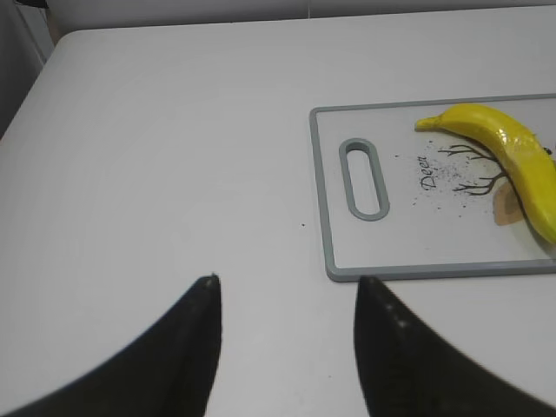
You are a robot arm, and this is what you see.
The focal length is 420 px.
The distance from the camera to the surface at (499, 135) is 426 mm.
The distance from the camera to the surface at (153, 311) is 361 mm.
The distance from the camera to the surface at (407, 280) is 370 mm.
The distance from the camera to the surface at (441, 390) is 68 mm.
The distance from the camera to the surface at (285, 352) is 335 mm.
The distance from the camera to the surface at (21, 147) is 497 mm.
